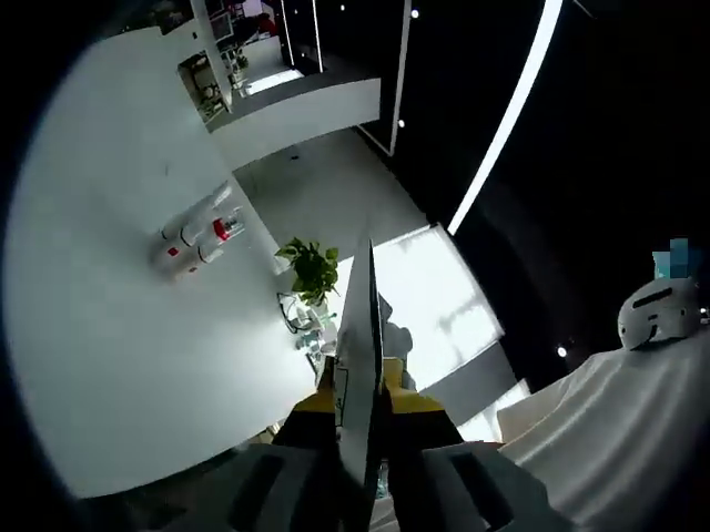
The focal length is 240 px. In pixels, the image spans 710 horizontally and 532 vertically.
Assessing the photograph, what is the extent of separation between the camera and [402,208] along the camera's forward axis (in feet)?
10.047

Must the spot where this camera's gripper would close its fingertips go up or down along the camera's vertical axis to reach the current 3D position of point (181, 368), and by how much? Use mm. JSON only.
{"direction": "down", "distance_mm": 80}

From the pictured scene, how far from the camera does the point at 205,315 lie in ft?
1.285

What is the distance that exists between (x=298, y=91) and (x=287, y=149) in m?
1.332

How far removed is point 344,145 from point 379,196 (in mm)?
1167

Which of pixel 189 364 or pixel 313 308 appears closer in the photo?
pixel 189 364

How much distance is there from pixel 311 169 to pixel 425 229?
1.867m

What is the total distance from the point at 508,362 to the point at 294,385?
2.895 meters

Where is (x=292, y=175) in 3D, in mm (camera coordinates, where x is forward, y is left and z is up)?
(3044, 1071, 1521)

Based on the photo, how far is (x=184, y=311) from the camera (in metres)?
0.320

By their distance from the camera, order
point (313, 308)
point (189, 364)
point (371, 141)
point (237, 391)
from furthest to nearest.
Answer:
1. point (371, 141)
2. point (313, 308)
3. point (237, 391)
4. point (189, 364)

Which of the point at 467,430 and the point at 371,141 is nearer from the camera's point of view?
the point at 467,430

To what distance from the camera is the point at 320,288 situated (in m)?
1.258

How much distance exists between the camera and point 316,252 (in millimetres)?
1241

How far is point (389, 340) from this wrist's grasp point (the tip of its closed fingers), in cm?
12.6

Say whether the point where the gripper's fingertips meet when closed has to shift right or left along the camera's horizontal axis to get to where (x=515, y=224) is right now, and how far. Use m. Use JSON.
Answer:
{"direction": "right", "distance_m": 1.561}

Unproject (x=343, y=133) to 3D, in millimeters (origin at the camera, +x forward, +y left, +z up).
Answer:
(3394, 385, 2484)

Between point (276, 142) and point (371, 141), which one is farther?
point (371, 141)

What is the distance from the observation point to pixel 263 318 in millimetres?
746

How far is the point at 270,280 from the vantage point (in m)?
1.080

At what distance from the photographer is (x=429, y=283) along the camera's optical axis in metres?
2.801

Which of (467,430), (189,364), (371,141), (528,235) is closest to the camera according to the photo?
(189,364)

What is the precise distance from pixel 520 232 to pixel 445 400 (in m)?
2.054

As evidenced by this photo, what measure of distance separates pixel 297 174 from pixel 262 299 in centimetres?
281.1

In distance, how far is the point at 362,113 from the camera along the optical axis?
251.3 cm

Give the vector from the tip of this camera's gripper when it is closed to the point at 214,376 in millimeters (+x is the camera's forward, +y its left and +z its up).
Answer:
(204, 267, -120)

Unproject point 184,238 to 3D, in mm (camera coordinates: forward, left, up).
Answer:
(274, 275, 63)
